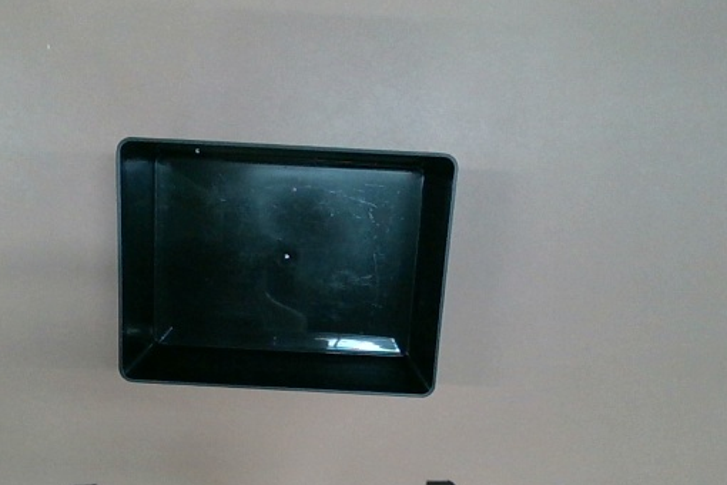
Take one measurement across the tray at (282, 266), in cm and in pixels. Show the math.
Physical size ≈ 33.3 cm
Edge pixels: (120, 259), (443, 275)
Size in pixels = √((443 - 120)² + (275 - 259)²) = 323 px
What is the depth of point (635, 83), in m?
0.59
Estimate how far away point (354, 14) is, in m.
0.58
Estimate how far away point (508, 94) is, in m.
0.60
